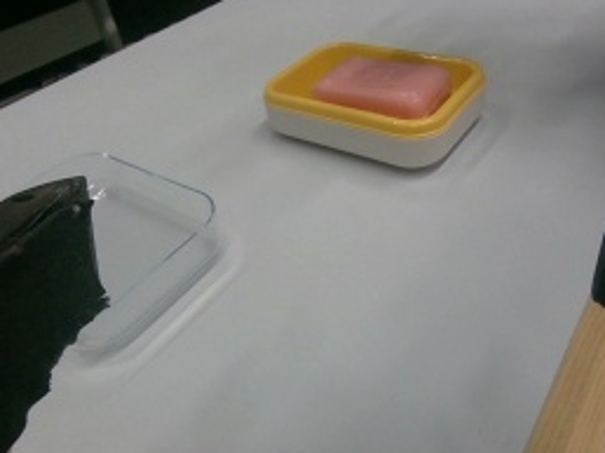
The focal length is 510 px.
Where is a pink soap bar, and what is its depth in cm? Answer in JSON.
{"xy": [399, 90], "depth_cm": 30.1}
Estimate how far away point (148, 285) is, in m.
0.25
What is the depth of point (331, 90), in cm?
31.8
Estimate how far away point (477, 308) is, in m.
0.22
